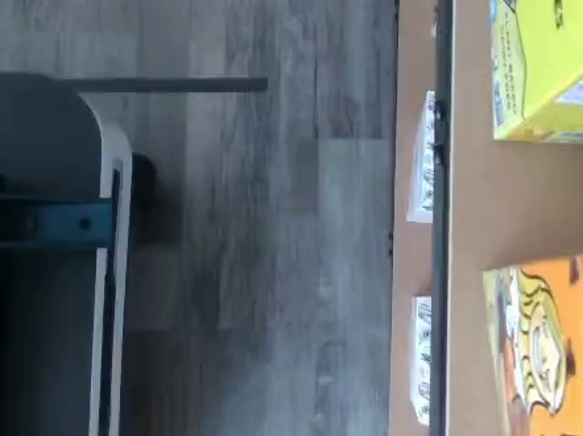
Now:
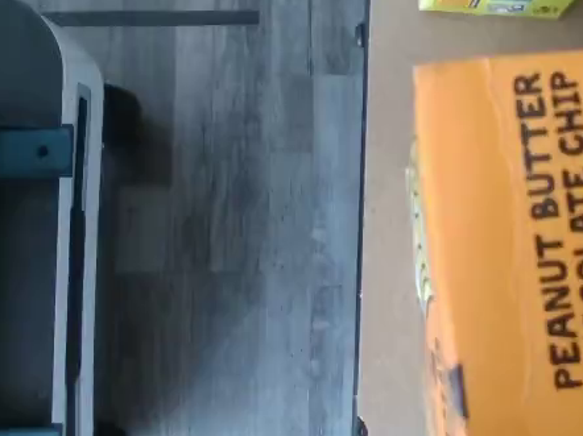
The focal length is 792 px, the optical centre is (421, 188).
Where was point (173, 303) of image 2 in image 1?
[182, 360]
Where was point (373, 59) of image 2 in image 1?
[454, 181]
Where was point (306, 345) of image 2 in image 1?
[311, 400]
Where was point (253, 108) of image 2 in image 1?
[262, 171]
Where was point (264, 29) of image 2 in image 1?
[272, 96]
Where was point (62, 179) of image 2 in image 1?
[99, 249]
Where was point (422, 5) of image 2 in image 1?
[497, 136]
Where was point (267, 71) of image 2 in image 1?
[274, 136]
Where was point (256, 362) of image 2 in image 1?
[263, 418]
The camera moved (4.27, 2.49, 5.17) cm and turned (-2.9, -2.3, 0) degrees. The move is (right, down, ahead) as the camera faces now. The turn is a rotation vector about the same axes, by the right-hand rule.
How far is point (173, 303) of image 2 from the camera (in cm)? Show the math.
In image 1: (182, 360)
Lens distortion: small
Without the rotation = (182, 360) rotated by (2.9, 2.3, 0) degrees = (218, 317)
Parallax in x = 218 - 173 = 45 px
Pixels from centre = 218 - 421 = -203 px
Depth = (focal length * move right - pixels from centre * move ahead) / parallax = (792 * 4.27 - (-203) * 5.17) / 45 = (3381.84 - (-1049.51)) / 45 = 4431.35 / 45 = 98.5 cm
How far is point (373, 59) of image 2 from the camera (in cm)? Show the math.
In image 1: (454, 181)
Lens distortion: small
Without the rotation = (454, 181) rotated by (2.9, 2.3, 0) degrees = (486, 141)
Parallax in x = 486 - 373 = 113 px
Pixels from centre = 486 - 421 = 65 px
Depth = (focal length * move right - pixels from centre * move ahead) / parallax = (792 * 4.27 - 65 * 5.17) / 113 = (3381.84 - 336.05) / 113 = 3045.79 / 113 = 27.0 cm
